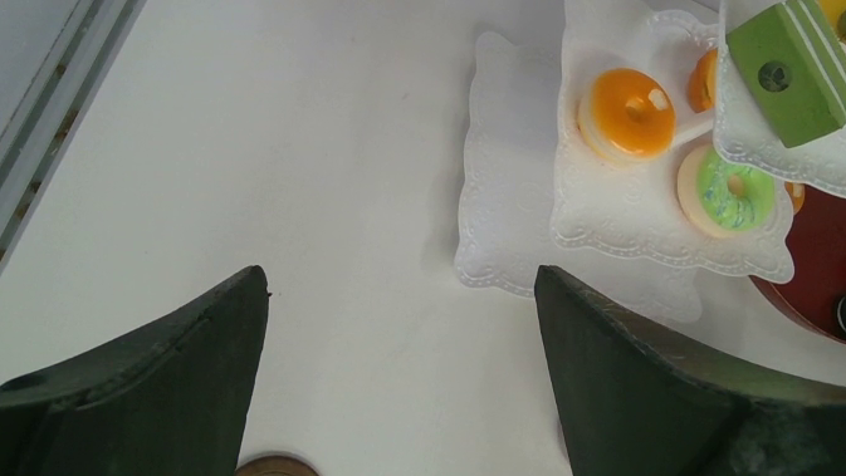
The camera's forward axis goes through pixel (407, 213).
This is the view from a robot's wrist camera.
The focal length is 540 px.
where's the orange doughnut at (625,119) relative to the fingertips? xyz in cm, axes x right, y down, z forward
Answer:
[14.6, -8.0, 20.9]
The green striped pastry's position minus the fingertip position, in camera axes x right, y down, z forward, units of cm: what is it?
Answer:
[18.2, -8.1, 9.7]
